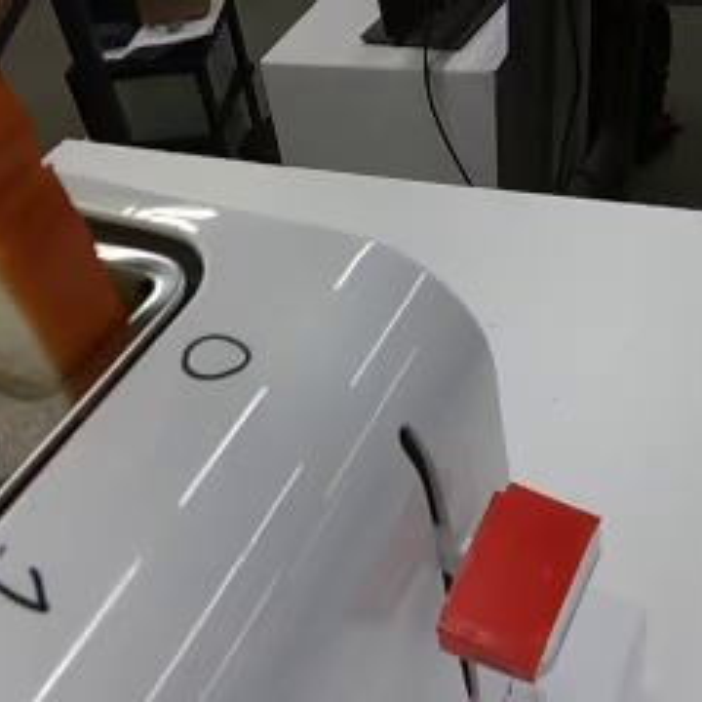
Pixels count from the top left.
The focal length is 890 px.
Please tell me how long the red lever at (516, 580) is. 0.034 m.
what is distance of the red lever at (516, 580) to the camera 0.161 m.
